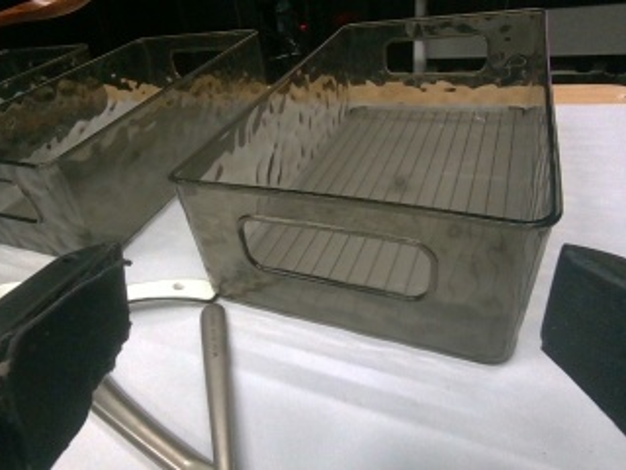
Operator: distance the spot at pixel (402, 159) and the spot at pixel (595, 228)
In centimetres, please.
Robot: about 13.1 centimetres
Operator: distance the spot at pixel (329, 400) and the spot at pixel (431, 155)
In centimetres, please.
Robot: about 20.6 centimetres
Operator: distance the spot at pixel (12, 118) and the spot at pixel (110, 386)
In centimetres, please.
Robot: about 27.1 centimetres
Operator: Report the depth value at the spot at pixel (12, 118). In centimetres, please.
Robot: about 34.0 centimetres
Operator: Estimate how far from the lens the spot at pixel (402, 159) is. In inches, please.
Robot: about 12.7 inches
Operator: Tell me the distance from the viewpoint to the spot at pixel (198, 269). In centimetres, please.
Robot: about 25.8 centimetres
